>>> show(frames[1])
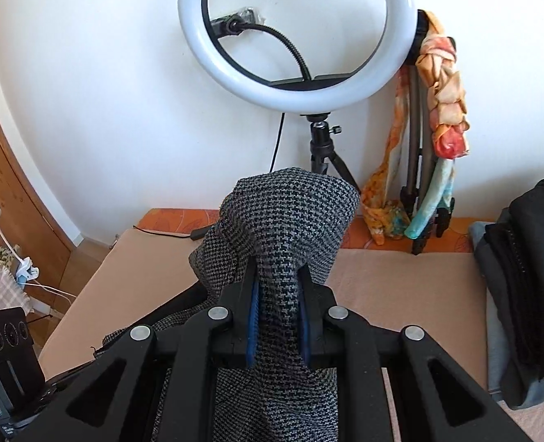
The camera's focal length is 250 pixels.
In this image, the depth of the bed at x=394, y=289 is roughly 0.308 m.
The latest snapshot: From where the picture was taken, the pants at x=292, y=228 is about 0.110 m away.
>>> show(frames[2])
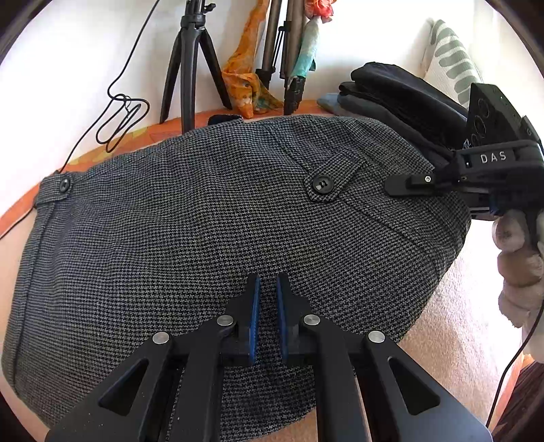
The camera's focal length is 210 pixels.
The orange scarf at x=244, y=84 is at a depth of 0.243 m.
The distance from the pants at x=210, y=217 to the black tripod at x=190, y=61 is 0.199 m.
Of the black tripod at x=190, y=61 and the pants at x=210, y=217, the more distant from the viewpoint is the black tripod.
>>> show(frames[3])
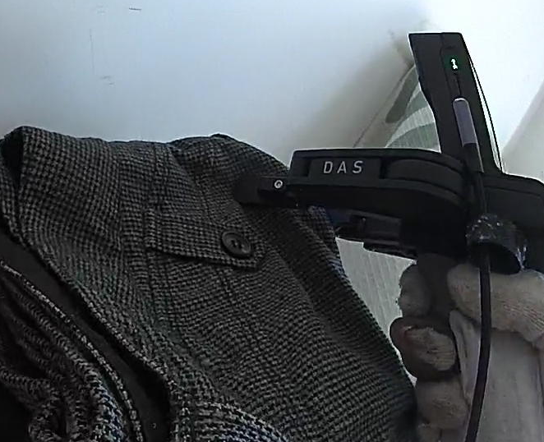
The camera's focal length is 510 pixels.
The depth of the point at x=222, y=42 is 0.389 m.
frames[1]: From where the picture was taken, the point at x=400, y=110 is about 0.245 m away.
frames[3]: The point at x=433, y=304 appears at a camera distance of 0.222 m.
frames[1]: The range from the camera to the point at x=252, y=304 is 0.087 m.
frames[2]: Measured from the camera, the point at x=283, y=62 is 0.240 m away.
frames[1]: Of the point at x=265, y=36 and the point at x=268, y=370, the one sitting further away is the point at x=265, y=36.
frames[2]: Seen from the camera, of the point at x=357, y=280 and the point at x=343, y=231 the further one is the point at x=343, y=231.
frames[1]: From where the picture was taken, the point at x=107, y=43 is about 0.335 m away.
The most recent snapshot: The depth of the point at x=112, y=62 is 0.335 m.
